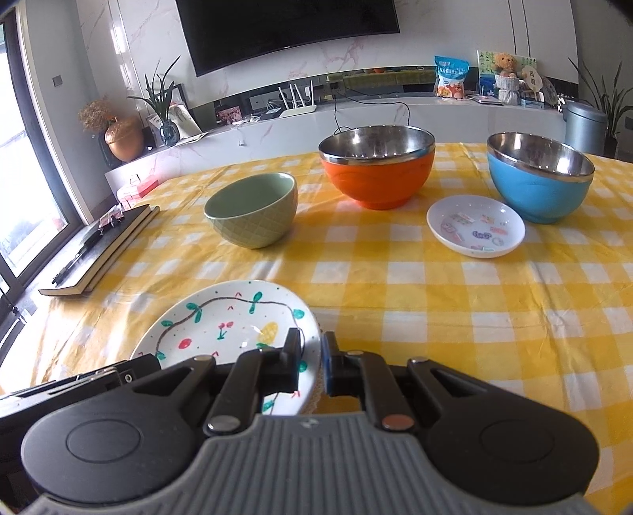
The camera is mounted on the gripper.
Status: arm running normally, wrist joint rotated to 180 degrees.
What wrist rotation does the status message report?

The status message reports a wrist rotation of 180 degrees.

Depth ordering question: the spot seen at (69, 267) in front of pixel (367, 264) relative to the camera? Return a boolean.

false

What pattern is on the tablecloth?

Yellow and white checks

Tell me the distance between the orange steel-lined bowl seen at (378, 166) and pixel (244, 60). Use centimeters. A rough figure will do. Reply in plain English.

The real-world distance between the orange steel-lined bowl seen at (378, 166) and pixel (244, 60) is approximately 161 centimeters.

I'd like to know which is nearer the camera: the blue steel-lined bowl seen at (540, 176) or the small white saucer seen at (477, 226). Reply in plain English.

In the comparison between the blue steel-lined bowl seen at (540, 176) and the small white saucer seen at (477, 226), the closer to the camera is the blue steel-lined bowl.

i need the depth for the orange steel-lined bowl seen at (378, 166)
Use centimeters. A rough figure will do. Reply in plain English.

From the lens, the orange steel-lined bowl seen at (378, 166) is about 25 centimeters away.

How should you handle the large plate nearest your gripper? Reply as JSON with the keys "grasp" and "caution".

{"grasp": "pinch the rim gently and keep the plate level", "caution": "it may be breakable, so avoid squeezing hard or knocking it"}

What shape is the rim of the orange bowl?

The rim of the orange bowl is round.

